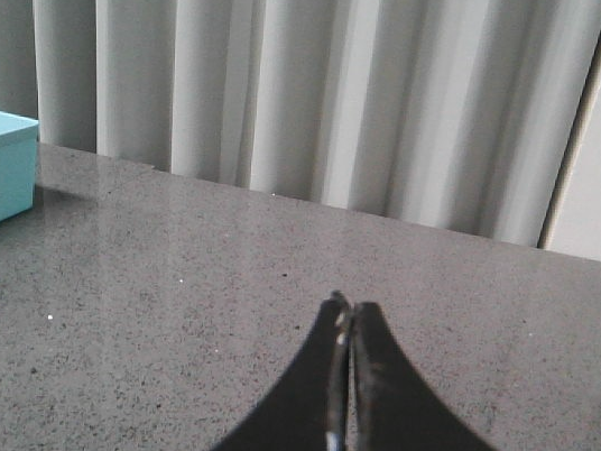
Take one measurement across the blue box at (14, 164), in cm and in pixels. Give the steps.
Real size ≈ 11.1 cm
Edge pixels: (14, 114), (14, 214)
Apparent size = 214 − 114 = 100 px
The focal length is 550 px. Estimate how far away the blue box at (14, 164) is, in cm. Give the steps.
Depth = focal length × real size ÷ apparent size = 550 × 11.1 ÷ 100 = 61.0 cm
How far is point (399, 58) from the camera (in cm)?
71.3
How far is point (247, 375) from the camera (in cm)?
43.2
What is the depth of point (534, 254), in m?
0.716
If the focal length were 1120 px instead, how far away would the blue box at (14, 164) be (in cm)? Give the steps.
Depth = focal length × real size ÷ apparent size = 1120 × 11.1 ÷ 100 = 124.3 cm
